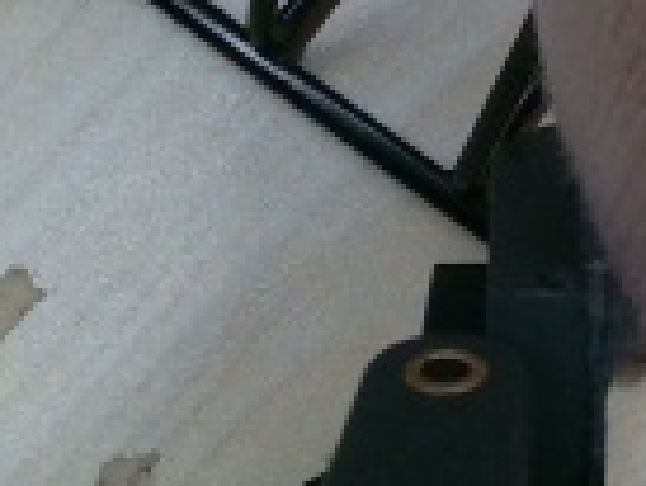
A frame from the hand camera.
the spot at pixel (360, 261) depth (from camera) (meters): 0.134
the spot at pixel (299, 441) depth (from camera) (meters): 0.133
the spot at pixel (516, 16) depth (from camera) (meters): 0.134
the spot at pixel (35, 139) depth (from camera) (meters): 0.142
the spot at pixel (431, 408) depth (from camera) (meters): 0.070
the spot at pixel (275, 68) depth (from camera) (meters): 0.135
